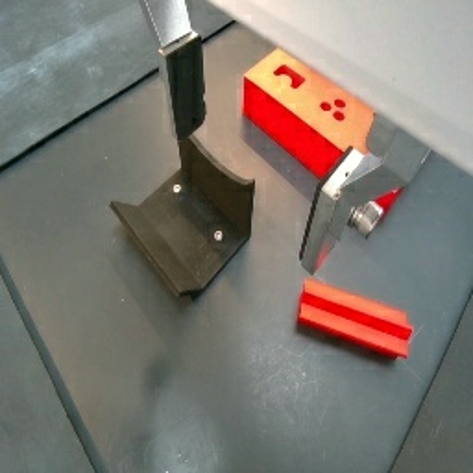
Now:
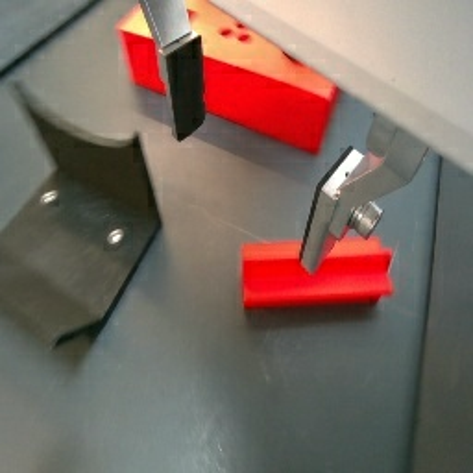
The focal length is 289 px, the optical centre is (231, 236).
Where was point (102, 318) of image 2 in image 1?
[202, 288]
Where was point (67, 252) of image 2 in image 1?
[184, 233]
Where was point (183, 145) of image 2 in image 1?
[274, 180]
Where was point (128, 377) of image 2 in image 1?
[213, 334]
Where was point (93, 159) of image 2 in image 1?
[215, 178]
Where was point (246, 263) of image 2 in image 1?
[306, 292]
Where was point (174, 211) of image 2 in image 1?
[259, 231]
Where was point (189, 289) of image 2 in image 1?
[261, 292]
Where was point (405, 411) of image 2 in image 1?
[396, 440]
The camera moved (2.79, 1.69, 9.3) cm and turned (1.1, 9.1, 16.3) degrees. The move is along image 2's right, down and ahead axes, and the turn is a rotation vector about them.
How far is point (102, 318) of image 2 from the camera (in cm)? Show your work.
Same point in image 1: (202, 288)
Lens distortion: small, but non-square pixels can throw off triangulation
Estimated depth ≈ 20.7 cm
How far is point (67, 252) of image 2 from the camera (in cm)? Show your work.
Same point in image 1: (184, 233)
Lens distortion: small
Without the rotation = (184, 233) rotated by (-1.1, -9.1, -16.3) degrees = (138, 259)
Shift in x = 138 - 67 = 71 px
Pixels from centre = 138 - 231 = -93 px
Depth = (focal length × move right - pixels from centre × move ahead) / shift = (289 × 2.79 - (-93) × 9.3) / 71 = (806.31 - (-864.9)) / 71 = 1671.21 / 71 = 23.5 cm
